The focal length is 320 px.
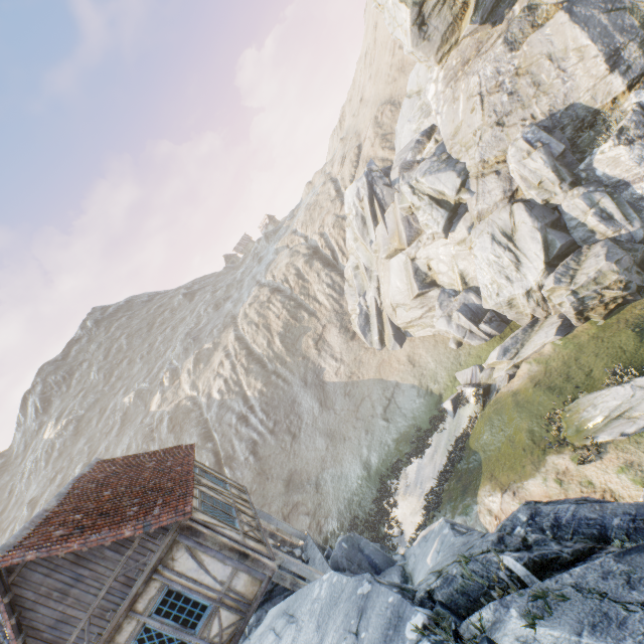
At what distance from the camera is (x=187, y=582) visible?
8195 mm

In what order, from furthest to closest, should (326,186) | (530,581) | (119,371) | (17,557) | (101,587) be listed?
(119,371)
(326,186)
(101,587)
(17,557)
(530,581)

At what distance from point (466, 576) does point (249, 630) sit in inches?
391

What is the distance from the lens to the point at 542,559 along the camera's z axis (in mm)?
4801

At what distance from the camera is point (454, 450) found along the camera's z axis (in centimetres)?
1859

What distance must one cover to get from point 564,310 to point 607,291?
5.99 feet

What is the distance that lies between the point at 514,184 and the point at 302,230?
39.1 meters

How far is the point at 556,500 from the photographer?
7.60 metres

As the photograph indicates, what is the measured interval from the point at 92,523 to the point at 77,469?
2471 inches

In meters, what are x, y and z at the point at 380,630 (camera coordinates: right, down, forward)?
(0.94, 4.92, 5.14)

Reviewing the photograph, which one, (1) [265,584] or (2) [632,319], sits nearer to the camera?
(1) [265,584]

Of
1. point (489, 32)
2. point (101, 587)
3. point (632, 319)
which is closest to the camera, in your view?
point (101, 587)

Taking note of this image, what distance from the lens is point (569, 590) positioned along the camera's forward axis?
3781 mm

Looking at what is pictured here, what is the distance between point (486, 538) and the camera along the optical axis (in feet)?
19.1

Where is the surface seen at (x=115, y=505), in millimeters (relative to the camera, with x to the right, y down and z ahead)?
(-5790, 5142, 9016)

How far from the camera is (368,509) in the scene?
21.5 m

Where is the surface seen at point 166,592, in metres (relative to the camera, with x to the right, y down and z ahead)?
(-3.87, 6.73, 8.02)

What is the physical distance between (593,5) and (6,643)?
103ft

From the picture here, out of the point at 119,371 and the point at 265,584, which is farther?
the point at 119,371

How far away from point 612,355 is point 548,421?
3668 mm

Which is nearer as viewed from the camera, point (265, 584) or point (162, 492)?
point (265, 584)

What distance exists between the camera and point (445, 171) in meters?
22.1

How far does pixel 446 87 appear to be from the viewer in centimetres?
2261
